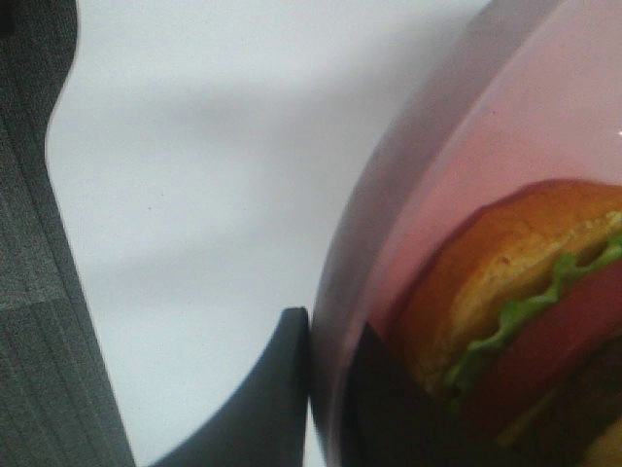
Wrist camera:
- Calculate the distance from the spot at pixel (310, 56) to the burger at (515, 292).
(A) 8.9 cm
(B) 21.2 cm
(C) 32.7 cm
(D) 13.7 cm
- D
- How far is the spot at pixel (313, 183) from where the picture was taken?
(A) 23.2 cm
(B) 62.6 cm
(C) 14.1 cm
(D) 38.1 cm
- A
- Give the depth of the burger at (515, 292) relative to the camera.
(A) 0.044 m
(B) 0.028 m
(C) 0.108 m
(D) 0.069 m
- C
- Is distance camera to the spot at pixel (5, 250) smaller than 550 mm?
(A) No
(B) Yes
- A
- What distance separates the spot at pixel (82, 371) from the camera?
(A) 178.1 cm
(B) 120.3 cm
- B
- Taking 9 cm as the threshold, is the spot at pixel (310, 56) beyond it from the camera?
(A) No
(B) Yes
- B
